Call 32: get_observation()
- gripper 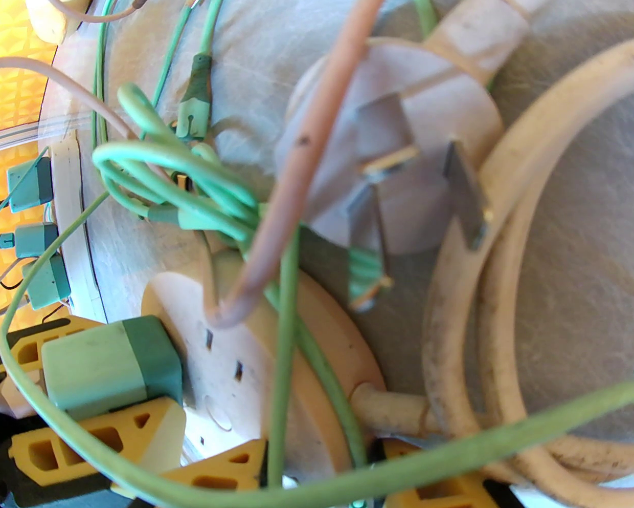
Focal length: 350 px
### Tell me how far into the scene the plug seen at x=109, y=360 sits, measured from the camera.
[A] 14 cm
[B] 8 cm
[B] 8 cm

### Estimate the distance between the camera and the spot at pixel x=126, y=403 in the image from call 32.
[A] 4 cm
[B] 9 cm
[B] 9 cm

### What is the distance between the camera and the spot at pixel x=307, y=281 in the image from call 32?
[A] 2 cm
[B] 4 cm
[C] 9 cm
[C] 9 cm

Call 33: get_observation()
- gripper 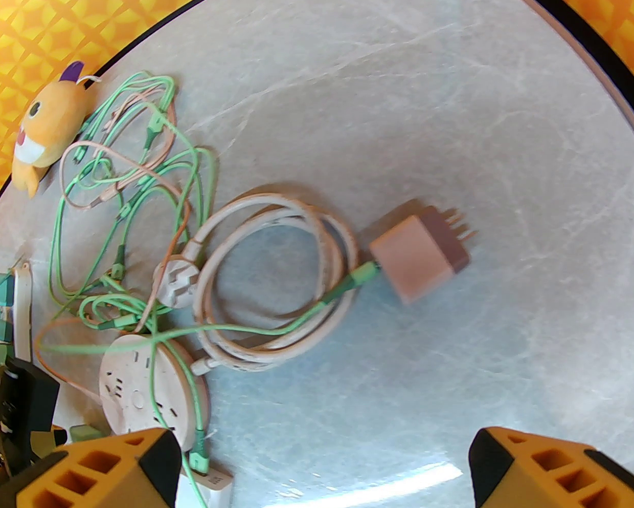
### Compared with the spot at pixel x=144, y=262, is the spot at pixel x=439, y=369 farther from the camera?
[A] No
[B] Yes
[A] No

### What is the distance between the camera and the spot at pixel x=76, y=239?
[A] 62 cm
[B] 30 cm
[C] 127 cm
[B] 30 cm

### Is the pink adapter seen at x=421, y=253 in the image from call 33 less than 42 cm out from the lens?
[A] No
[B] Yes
[B] Yes

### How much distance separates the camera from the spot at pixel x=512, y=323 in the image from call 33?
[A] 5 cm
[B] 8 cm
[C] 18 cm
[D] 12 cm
[C] 18 cm

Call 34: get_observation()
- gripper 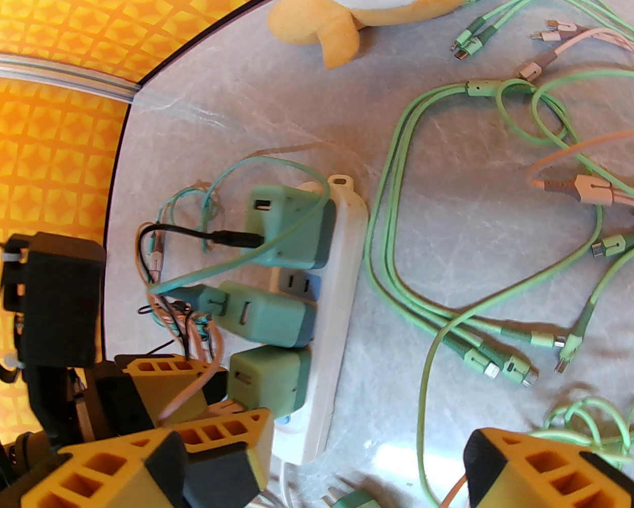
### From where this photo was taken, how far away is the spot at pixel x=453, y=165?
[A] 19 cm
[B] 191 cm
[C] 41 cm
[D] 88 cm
[A] 19 cm

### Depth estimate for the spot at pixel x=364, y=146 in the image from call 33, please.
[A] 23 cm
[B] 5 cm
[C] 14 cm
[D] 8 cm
[A] 23 cm

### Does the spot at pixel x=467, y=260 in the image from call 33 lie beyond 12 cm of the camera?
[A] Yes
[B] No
[A] Yes

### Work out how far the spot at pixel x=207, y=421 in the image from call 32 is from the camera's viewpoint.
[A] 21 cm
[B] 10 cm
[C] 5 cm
[B] 10 cm

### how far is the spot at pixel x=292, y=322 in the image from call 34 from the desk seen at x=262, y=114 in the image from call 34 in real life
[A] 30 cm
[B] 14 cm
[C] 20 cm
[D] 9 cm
[C] 20 cm

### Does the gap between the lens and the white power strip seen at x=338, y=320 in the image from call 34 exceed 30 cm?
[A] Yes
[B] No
[B] No

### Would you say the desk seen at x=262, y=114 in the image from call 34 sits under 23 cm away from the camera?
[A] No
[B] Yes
[A] No

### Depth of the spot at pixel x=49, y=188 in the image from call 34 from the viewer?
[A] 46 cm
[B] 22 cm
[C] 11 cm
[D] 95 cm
[A] 46 cm

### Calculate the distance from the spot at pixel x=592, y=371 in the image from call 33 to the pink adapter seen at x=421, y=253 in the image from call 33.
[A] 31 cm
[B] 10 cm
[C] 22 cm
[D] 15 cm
[D] 15 cm

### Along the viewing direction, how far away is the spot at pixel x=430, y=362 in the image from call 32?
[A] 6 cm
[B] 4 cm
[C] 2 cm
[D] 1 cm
[A] 6 cm

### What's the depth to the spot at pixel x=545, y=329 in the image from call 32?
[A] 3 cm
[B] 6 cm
[B] 6 cm

